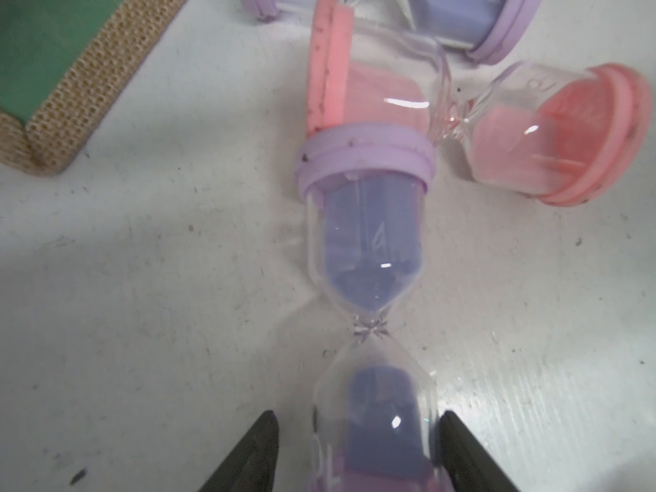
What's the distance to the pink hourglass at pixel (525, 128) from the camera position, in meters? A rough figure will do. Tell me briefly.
Roughly 0.10 m from the viewpoint.
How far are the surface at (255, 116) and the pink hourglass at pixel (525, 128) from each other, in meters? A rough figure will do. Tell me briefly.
Best guess: 0.10 m.
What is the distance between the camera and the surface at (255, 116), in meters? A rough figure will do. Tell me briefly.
Somewhere near 0.12 m.
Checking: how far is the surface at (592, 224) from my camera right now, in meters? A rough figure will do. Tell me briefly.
0.12 m from the camera.
